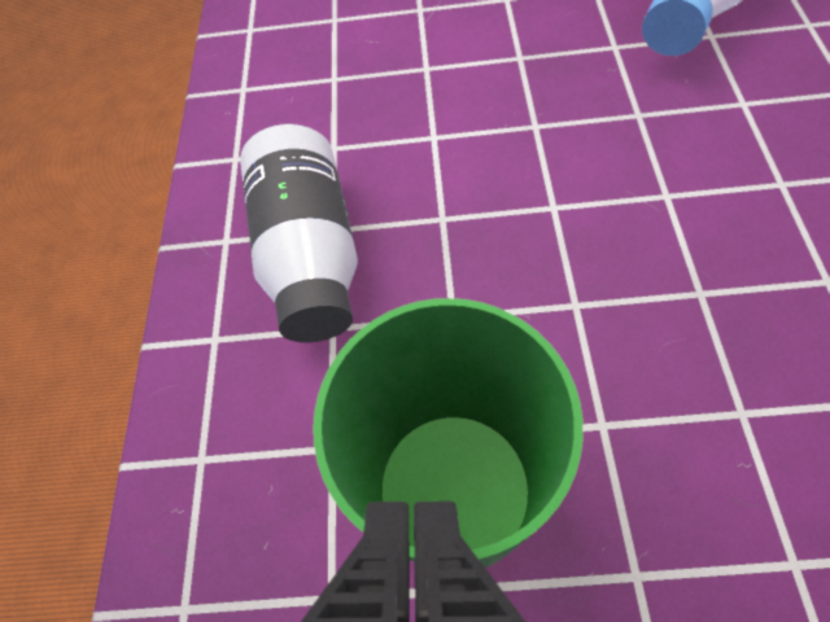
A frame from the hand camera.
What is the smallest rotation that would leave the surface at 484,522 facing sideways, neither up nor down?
90 deg

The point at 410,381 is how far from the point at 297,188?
10 cm

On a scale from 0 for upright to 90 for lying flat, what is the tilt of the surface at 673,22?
0 deg

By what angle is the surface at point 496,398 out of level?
89 deg

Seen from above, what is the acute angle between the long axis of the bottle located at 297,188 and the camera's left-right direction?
77 deg

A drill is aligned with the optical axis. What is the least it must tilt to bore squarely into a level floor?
28 deg

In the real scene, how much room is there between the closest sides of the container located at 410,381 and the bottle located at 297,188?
5 cm

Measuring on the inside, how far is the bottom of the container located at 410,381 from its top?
9 cm

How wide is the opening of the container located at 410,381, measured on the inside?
6 cm

